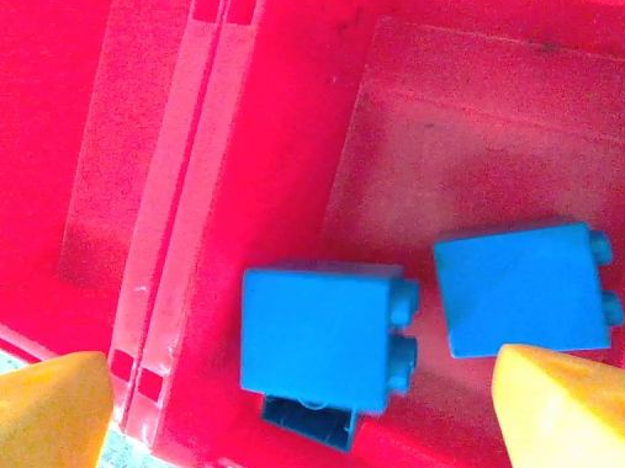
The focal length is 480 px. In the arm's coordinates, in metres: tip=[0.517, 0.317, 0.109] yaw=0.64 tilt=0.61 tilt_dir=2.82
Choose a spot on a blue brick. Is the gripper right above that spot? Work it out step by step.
Blue brick: pixel (524, 286)
Going straight down, the gripper lands at: (345, 336)
Offset right in the picture ≈ 0.042 m
Offset up in the picture ≈ 0.011 m
Picture right, in the arm's axes = (cos(yaw), sin(yaw)) = (cos(0.64), sin(0.64)) = (0.802, 0.597)
Picture up, in the arm's axes = (-sin(yaw), cos(yaw)) = (-0.597, 0.802)
Move = offset right × picture right + offset up × picture up = 0.042 × (0.802, 0.597) + 0.011 × (-0.597, 0.802) = (0.027, 0.034) m
Goal = tip + move = (0.517, 0.317) + (0.027, 0.034) = (0.544, 0.351) m
Length of the move = √(0.027² + 0.034²) = 0.043 m
Lined up (within 0.02 m)? 0.043 ≥ 0.02, so no
